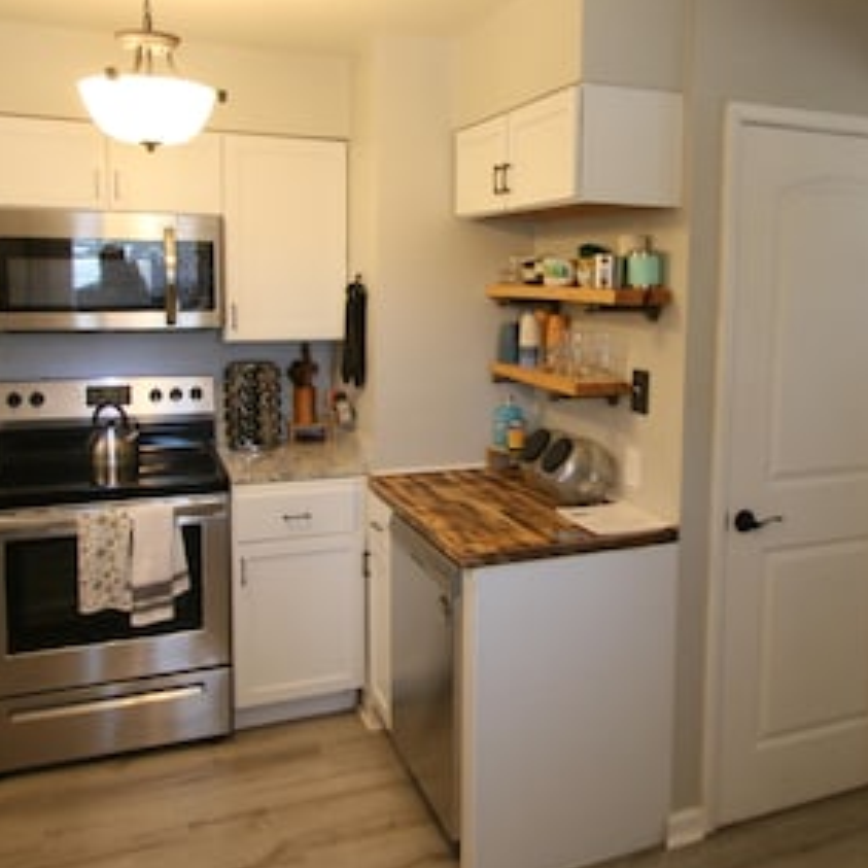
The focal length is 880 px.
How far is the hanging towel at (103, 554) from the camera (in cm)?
285.9
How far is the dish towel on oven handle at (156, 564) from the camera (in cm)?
292.2
